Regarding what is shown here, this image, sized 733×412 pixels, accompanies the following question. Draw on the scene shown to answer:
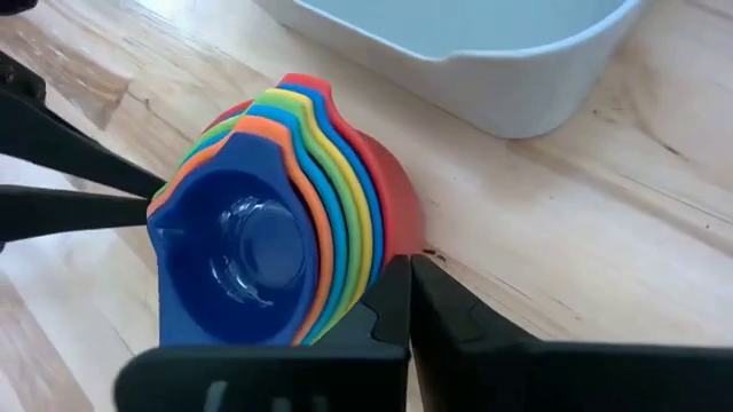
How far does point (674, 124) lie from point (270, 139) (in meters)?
0.135

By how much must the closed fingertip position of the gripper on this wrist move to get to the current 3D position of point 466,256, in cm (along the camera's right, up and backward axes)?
(2.7, 0.0, -4.1)

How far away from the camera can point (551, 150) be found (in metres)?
0.143

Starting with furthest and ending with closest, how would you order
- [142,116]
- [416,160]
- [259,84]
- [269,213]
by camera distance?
1. [142,116]
2. [259,84]
3. [416,160]
4. [269,213]

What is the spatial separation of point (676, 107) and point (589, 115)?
2.7 cm

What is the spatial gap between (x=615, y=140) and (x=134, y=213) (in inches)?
6.95

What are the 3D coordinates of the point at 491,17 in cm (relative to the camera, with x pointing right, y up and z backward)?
(5.0, 8.1, -15.7)

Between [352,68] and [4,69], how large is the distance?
129mm

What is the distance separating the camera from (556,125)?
0.460 ft

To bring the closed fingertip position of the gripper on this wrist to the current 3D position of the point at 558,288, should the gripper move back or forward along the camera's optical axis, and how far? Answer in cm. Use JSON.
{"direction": "forward", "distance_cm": 2.6}

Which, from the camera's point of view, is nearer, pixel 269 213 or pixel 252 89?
pixel 269 213

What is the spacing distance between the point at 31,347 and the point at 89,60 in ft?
0.678

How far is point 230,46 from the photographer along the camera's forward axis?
0.218 m

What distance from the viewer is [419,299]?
8.4 centimetres

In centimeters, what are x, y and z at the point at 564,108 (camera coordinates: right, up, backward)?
(6.6, 3.5, -12.8)

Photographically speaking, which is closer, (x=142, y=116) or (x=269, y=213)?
(x=269, y=213)

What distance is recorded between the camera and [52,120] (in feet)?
0.396

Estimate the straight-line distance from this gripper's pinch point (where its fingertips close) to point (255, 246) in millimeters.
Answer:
50

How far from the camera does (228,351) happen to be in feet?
0.119

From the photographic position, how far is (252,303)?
11.7cm

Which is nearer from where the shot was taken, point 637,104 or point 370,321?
point 370,321

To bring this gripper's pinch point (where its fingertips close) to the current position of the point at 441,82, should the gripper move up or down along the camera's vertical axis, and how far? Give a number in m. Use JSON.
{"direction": "up", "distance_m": 0.060}

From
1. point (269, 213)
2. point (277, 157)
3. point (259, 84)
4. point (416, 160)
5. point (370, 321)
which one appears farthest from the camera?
point (259, 84)

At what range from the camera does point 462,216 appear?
15.3cm

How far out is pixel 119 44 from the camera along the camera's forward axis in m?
0.262

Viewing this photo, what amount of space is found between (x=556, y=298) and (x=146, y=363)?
5.29 inches

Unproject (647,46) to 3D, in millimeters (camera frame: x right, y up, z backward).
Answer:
(100, 59, -135)
